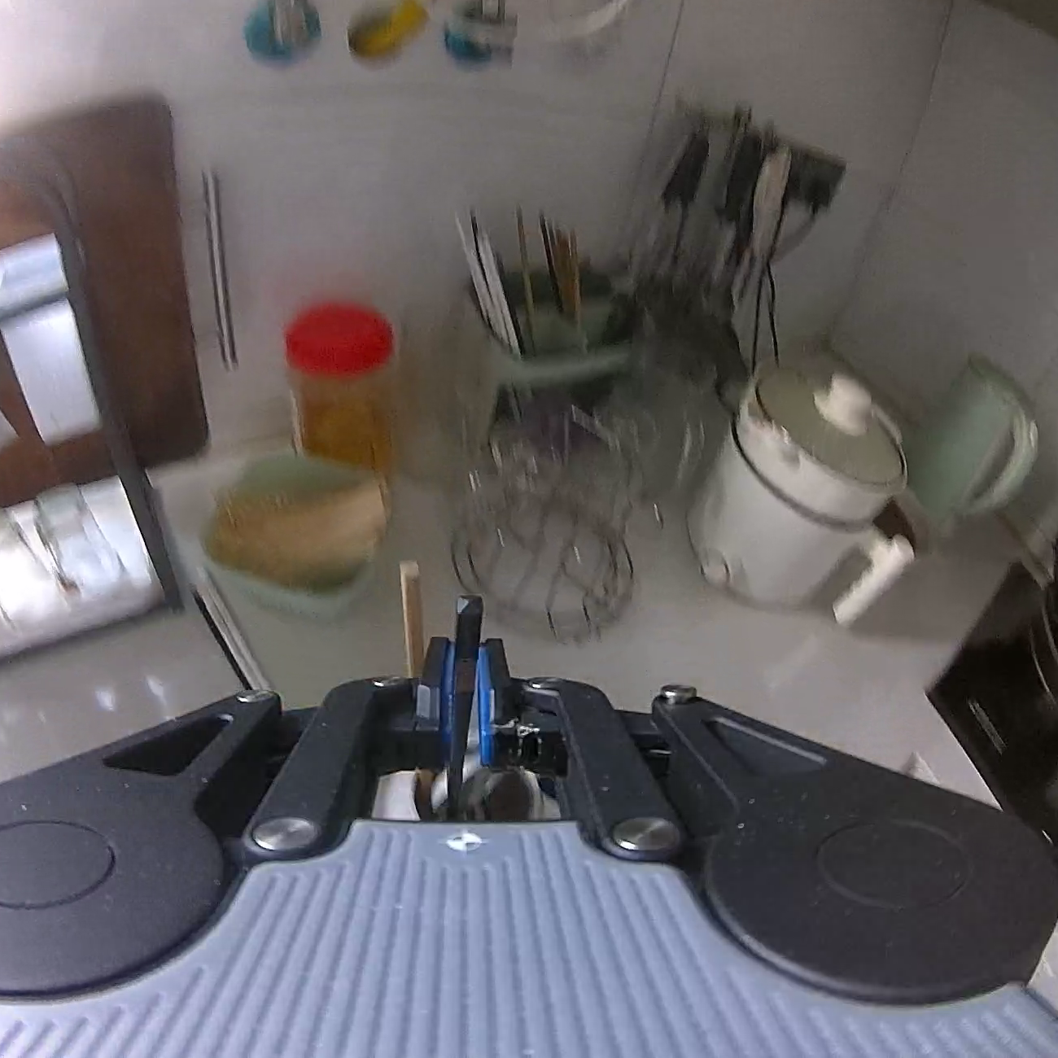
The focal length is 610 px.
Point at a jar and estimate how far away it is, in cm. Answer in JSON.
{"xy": [338, 347], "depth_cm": 48.1}
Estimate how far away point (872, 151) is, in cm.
69.3
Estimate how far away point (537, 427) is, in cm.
49.4
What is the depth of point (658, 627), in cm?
54.3
